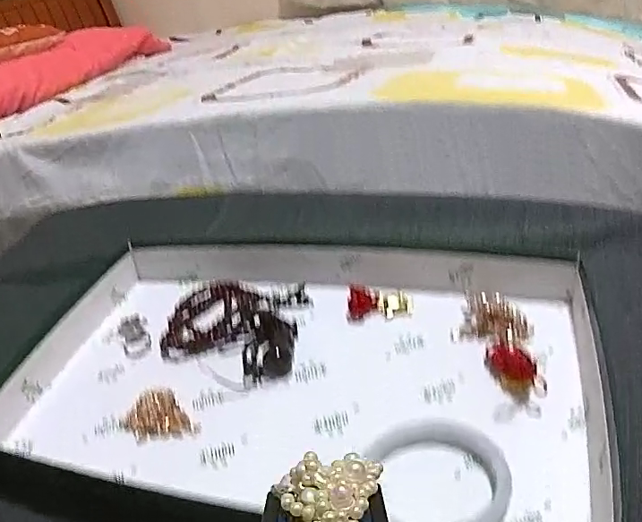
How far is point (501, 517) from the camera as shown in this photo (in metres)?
0.199

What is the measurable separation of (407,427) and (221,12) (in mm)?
2112

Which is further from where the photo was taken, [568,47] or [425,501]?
[568,47]

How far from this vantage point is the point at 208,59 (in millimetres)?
1223

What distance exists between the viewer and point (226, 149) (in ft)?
2.035

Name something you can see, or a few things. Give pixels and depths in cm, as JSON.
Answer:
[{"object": "tray", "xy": [600, 399], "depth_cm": 22.8}]

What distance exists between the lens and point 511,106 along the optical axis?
1.651 feet

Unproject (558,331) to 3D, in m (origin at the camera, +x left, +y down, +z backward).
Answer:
(-0.142, 0.038, -0.306)

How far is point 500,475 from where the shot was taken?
213 mm

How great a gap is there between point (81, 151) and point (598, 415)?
694 millimetres

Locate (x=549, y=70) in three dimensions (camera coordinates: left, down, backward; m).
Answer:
(-0.315, -0.282, -0.699)

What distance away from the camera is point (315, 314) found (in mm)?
349

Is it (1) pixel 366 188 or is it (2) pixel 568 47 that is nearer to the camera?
(1) pixel 366 188

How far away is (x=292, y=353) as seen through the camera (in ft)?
1.007

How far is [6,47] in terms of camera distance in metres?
1.280

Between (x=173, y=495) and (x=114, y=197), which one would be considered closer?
(x=173, y=495)

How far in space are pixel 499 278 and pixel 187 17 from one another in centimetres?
210.7

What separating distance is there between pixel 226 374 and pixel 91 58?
1429mm
